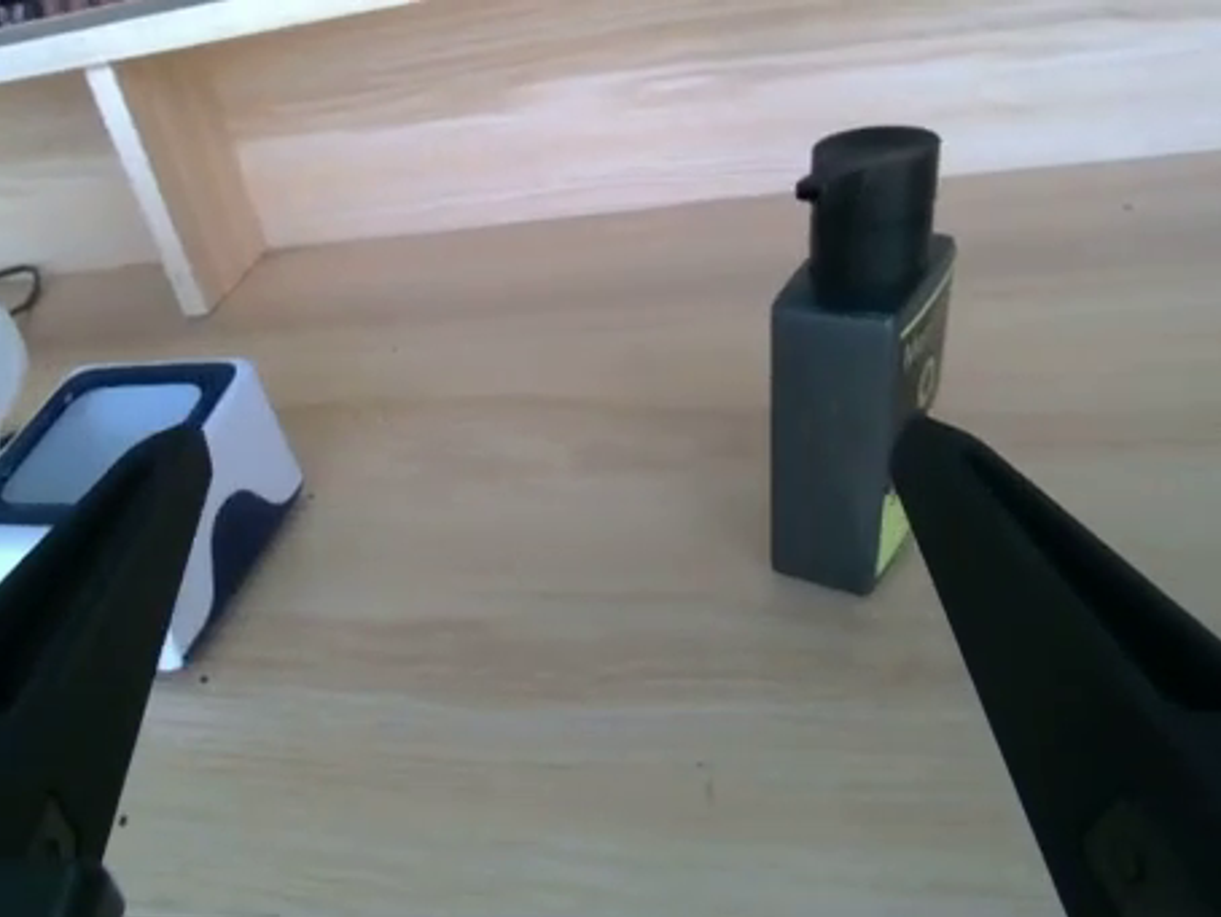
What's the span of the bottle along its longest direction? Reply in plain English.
Judging from the image, the bottle is about 132 millimetres long.

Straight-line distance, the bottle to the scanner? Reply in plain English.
The scanner lies at a distance from the bottle of about 195 millimetres.

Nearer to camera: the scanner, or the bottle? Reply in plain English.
Of the scanner and the bottle, nearest the camera position is the scanner.

